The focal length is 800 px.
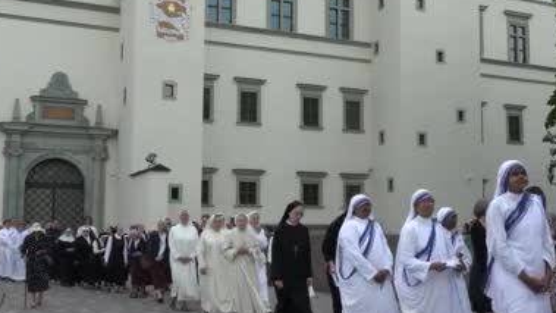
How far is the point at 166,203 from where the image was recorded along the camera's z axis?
1101 inches

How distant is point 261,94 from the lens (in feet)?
112

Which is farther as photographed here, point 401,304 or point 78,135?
point 78,135

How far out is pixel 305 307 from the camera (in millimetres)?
11042

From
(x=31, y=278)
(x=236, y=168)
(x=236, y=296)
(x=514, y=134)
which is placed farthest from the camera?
(x=514, y=134)

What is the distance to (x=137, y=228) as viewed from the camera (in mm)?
20348

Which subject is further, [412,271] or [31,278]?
[31,278]

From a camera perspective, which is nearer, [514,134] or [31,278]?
[31,278]

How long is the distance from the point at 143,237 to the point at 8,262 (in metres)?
8.48

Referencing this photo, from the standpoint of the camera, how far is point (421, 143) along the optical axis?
3440 cm

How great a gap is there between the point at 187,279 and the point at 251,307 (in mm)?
3888

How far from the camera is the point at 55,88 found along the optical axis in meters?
30.3

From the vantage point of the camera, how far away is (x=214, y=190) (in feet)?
107

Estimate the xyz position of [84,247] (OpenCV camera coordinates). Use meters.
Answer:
(-5.56, 2.61, 23.17)

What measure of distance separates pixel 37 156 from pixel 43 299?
39.7 ft

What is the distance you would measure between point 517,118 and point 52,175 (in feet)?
75.7

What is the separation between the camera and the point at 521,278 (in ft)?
22.6

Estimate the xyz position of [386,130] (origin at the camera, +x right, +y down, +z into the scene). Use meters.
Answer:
(4.80, -1.17, 35.20)

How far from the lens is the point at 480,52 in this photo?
1553 inches

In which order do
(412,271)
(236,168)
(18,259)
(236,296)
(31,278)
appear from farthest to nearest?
(236,168) → (18,259) → (31,278) → (236,296) → (412,271)

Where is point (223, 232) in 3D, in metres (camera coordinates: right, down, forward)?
(-1.03, 1.45, 15.23)

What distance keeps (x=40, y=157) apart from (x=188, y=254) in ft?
48.0

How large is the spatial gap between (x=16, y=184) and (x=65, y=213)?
2149 mm
